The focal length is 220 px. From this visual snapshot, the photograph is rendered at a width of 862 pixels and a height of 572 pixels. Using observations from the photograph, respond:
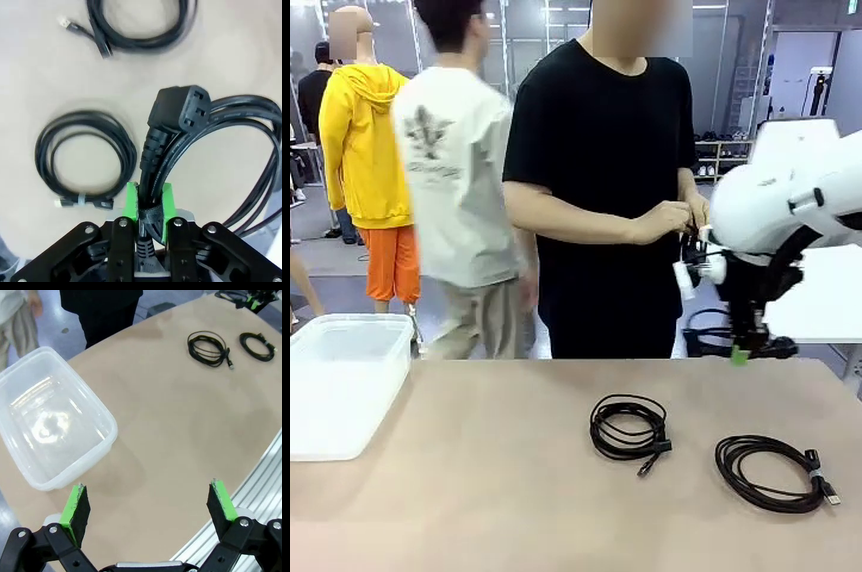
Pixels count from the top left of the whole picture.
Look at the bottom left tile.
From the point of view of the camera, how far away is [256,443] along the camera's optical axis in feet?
1.774

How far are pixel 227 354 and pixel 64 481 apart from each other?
0.621 metres

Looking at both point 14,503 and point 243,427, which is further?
point 243,427

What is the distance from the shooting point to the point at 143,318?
6.612ft

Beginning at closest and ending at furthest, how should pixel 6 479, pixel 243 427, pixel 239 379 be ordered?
pixel 6 479 < pixel 243 427 < pixel 239 379

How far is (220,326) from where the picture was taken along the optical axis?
74.0cm

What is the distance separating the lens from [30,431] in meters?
0.510

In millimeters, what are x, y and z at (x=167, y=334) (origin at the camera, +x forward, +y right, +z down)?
(693, 87, -335)

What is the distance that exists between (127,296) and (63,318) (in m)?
1.692

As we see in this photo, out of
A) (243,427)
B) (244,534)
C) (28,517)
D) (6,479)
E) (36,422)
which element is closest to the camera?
(244,534)

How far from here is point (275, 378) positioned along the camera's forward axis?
0.648 metres

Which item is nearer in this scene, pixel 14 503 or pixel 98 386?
pixel 14 503

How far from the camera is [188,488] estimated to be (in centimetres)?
48.2

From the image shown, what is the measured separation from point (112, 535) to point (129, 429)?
0.845 feet

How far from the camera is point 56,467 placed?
47.8cm

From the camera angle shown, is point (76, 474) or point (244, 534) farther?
point (76, 474)

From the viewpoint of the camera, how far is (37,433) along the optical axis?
1.672ft

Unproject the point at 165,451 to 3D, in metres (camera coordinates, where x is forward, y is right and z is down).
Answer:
(0.518, 0.058, 0.049)

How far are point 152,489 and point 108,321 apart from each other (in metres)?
0.667

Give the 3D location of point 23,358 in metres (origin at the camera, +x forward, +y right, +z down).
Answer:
(0.481, -0.303, -0.187)

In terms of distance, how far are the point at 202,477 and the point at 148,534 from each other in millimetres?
186

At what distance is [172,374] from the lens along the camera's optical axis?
0.618 metres

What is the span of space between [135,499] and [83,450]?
168 millimetres
